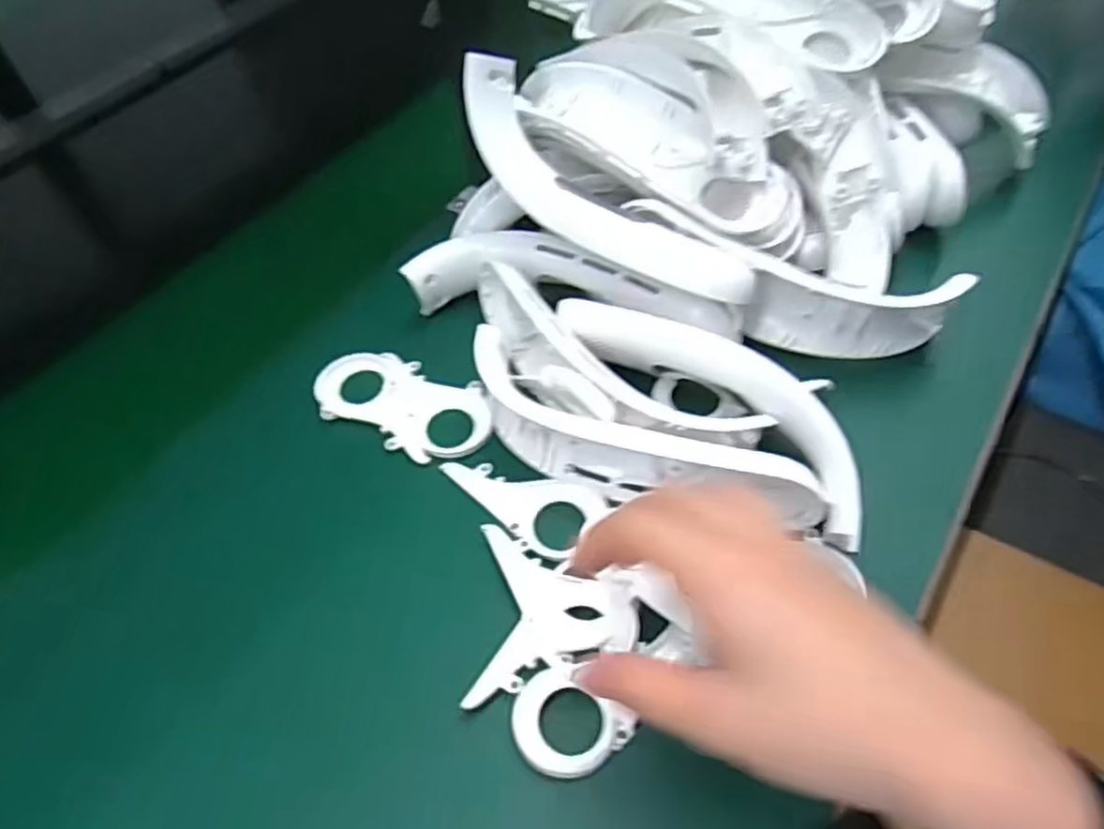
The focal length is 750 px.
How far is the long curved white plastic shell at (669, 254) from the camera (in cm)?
42.8
